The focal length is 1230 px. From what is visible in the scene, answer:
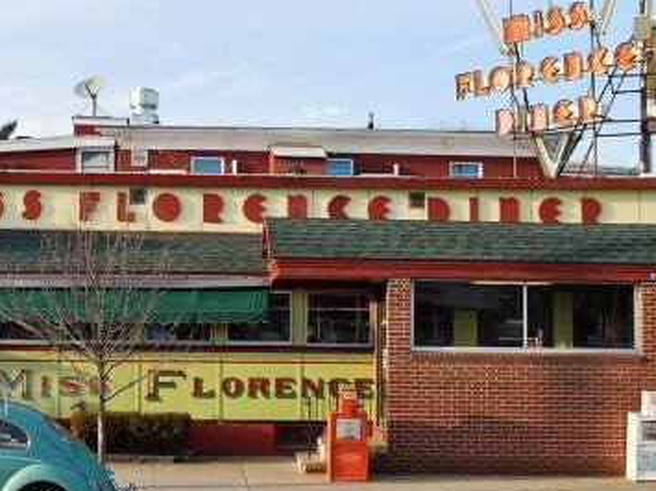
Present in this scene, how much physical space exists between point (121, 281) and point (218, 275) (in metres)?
2.07

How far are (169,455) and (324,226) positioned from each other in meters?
4.32

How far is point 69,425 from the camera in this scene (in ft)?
64.4

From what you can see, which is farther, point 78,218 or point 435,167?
point 435,167

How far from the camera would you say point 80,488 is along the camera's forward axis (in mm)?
12446

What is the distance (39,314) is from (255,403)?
168 inches

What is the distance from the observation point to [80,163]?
31639 millimetres

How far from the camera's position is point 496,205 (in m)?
22.3

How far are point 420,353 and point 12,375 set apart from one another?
6.75 metres

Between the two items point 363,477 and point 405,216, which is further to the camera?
point 405,216

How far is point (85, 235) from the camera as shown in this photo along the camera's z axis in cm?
2070

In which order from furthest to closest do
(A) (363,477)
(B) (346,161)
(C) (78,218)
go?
(B) (346,161) > (C) (78,218) > (A) (363,477)

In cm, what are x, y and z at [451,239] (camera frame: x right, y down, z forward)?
(187, -10, 1877)

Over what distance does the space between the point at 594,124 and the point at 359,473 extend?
14698 mm

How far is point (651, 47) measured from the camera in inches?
1126

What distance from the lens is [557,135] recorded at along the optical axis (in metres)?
31.1

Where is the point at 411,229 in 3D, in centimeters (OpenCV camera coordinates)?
(128, -24, 1902)

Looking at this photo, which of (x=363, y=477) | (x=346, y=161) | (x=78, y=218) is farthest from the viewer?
(x=346, y=161)

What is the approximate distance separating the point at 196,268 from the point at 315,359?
247cm

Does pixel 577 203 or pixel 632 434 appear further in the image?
pixel 577 203

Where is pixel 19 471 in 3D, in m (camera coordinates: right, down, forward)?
(-3.15, 2.31, 12.39)

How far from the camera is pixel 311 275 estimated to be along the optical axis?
1824cm

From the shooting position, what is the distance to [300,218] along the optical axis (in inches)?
786
